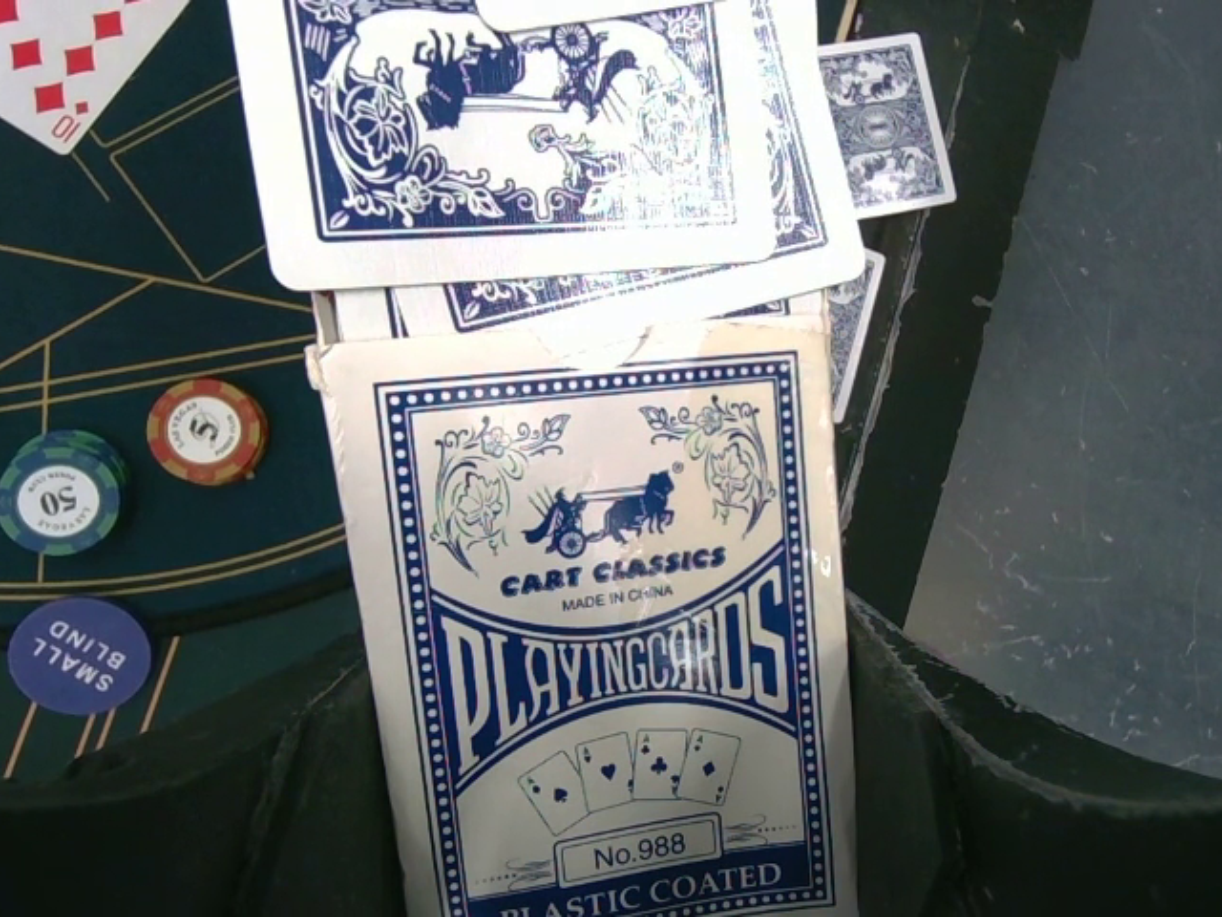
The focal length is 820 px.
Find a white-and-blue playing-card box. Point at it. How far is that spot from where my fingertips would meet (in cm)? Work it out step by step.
Where the fingertips would meet: at (638, 600), depth: about 14.8 cm
White-and-blue playing-card box: at (596, 612), depth: about 10.5 cm
Forward = object depth - fingertip depth = 10.5 - 14.8 = -4.3 cm
Right of the fingertips: about -0.3 cm
Down from the fingertips: about -0.6 cm
Distance = sqrt(forward^2 + right^2 + down^2) = sqrt((-4.3)^2 + (-0.3)^2 + (-0.6)^2) = 4.4 cm
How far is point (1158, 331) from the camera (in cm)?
44.2
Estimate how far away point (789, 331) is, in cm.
11.0
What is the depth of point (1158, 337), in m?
0.441
